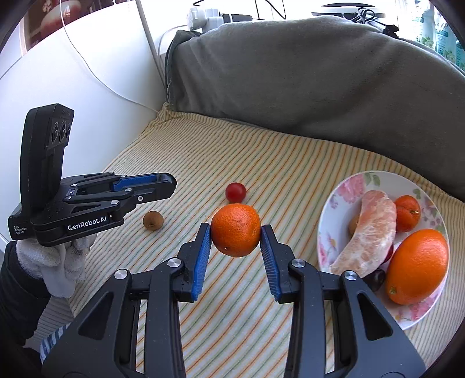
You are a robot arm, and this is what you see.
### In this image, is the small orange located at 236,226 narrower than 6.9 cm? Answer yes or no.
yes

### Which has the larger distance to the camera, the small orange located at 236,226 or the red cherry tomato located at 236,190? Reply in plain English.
Given the small orange located at 236,226 and the red cherry tomato located at 236,190, the farther one from the lens is the red cherry tomato.

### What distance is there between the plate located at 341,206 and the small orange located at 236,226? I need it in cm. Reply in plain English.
The 3D distance between the plate located at 341,206 and the small orange located at 236,226 comes to 11.9 cm.

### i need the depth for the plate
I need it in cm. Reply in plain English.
In camera coordinates, the plate has a depth of 15.8 cm.

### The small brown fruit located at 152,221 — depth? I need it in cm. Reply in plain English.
From where the picture was taken, the small brown fruit located at 152,221 is about 20.6 cm away.

